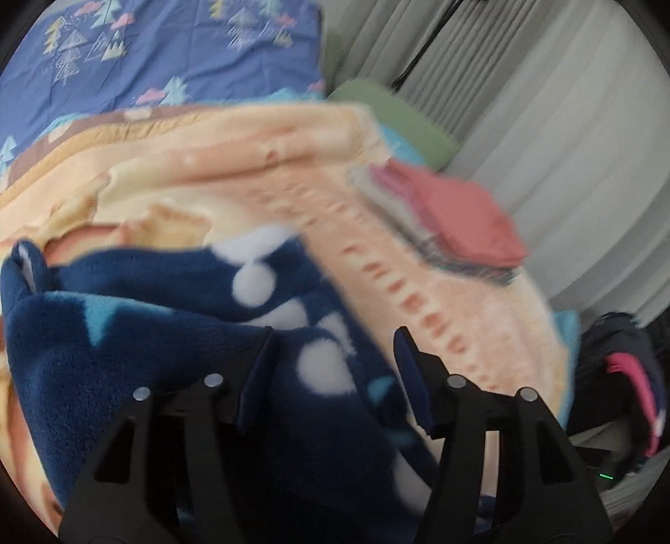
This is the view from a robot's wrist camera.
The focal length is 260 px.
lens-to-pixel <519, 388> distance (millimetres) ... 240
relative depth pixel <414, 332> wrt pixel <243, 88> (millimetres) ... -409
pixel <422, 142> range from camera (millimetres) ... 731
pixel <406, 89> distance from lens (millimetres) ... 877
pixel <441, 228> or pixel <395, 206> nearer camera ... pixel <441, 228>
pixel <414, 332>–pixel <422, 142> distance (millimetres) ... 705
